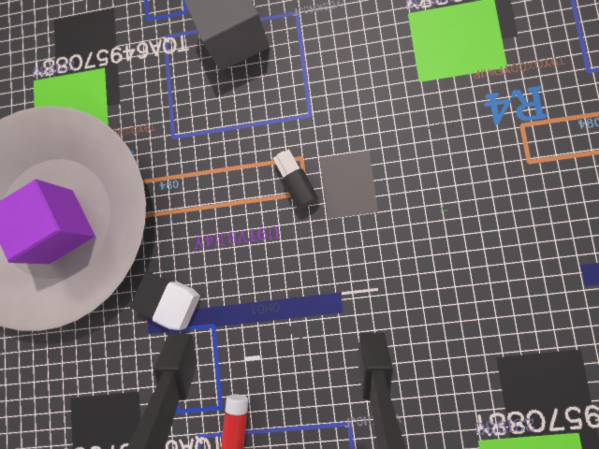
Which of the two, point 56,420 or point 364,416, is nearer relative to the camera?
point 364,416

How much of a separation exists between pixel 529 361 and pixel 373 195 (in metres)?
0.13

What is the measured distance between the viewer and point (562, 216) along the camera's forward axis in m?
0.25

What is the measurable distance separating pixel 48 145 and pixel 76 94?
42 mm

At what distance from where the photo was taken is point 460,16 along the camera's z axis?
27.1 cm

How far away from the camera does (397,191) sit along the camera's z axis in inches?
10.35

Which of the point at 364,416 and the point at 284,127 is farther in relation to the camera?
the point at 284,127

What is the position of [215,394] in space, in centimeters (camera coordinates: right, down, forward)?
(-5.2, 10.6, 26.1)

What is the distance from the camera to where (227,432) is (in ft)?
0.80

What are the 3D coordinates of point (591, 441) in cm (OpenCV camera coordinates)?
(16.3, 12.2, 23.4)

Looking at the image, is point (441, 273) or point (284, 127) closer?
point (441, 273)

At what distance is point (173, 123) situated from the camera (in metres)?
0.29

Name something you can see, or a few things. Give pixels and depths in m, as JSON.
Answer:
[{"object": "block", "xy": [41, 224], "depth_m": 0.244}, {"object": "plug", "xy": [295, 181], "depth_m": 0.257}, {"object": "plate", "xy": [102, 198], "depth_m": 0.281}]

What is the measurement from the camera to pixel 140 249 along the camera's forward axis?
27.8cm

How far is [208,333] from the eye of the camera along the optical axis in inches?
10.48

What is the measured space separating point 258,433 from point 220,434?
0.079ft

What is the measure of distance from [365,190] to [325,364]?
0.11 meters

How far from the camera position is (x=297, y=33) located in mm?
283
